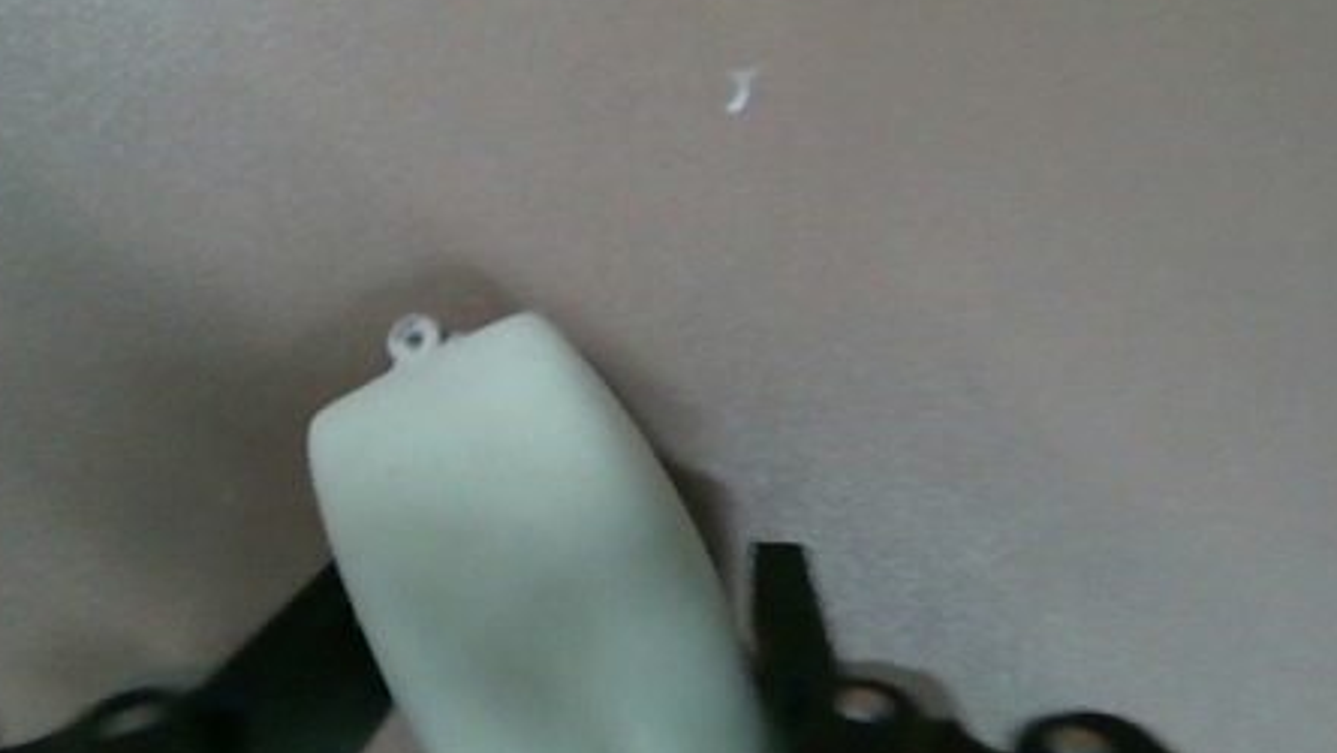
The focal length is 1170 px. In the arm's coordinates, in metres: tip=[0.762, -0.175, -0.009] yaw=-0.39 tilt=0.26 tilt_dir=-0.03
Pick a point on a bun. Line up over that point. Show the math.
Bun: pixel (531, 597)
Where the gripper would land: (565, 647)
Error right in the image ~ -0.010 m
Error up in the image ~ 0.020 m
Image right, in the arm's axes = (cos(yaw), sin(yaw)) = (cos(-0.39), sin(-0.39)) = (0.925, -0.380)
Image up, in the arm's axes = (-sin(yaw), cos(yaw)) = (0.380, 0.925)
Move = error right * image right + error up * image up = -0.010 * (0.925, -0.380) + 0.020 * (0.380, 0.925) = (-0.002, 0.022) m
New position = tip + move = (0.762, -0.175) + (-0.002, 0.022) = (0.760, -0.153) m
Distance to move = sqrt((-0.002)**2 + 0.022**2) = 0.022 m
Lined up before the move (within 0.02 m)? 0.022 >= 0.02, so no
